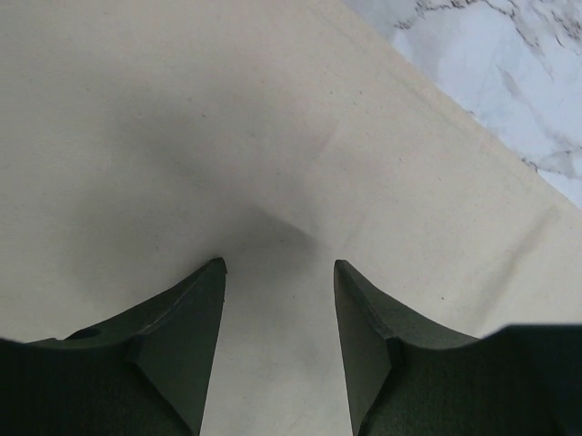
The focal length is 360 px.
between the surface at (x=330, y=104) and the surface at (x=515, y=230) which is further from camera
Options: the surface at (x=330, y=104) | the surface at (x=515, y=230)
the surface at (x=515, y=230)
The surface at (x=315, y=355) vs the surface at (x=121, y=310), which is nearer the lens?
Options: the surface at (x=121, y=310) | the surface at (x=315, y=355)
the surface at (x=121, y=310)
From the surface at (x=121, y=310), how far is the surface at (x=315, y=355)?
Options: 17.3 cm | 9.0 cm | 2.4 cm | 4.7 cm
9.0 cm
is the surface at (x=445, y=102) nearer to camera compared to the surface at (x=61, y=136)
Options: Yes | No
No
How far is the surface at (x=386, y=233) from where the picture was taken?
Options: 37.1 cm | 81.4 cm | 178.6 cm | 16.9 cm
16.9 cm
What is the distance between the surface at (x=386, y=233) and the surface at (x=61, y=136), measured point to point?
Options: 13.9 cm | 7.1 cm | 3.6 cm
13.9 cm
